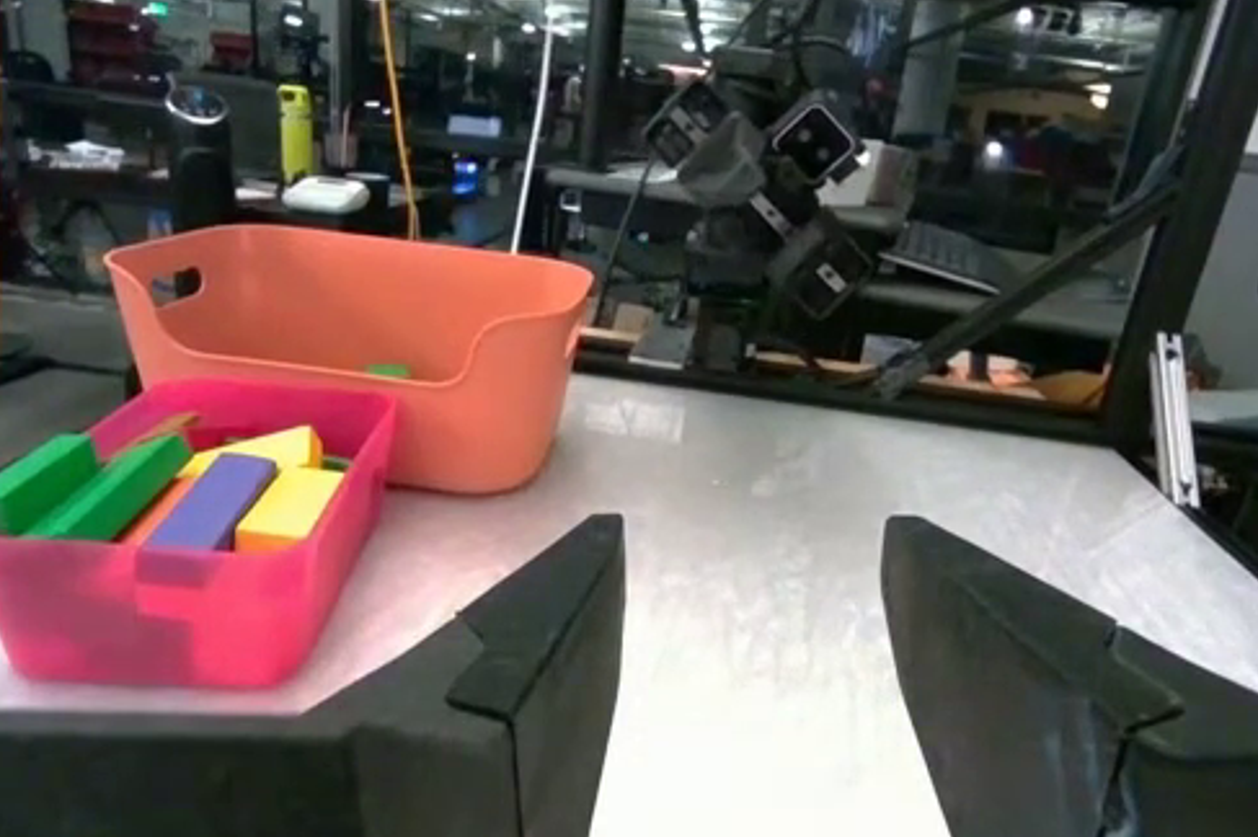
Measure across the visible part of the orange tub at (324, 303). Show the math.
Real span ≈ 25.1 cm
Edges: (124, 327), (564, 384)
Span in the image = √((564 − 124)² + (384 − 327)²) = 444 px
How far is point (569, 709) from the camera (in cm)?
7.7
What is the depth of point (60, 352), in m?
2.935
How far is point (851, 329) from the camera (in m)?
1.009
